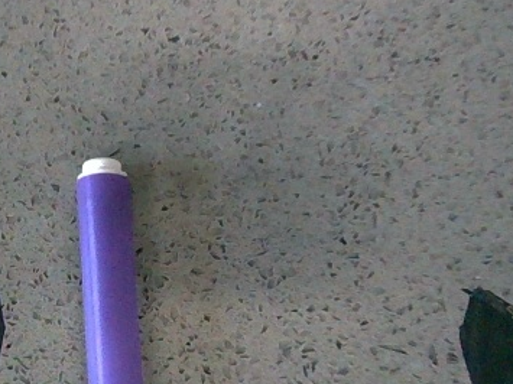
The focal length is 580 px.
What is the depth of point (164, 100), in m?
0.187
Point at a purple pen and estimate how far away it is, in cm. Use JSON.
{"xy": [106, 210], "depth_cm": 16.7}
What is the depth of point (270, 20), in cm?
19.3
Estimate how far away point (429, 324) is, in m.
0.170
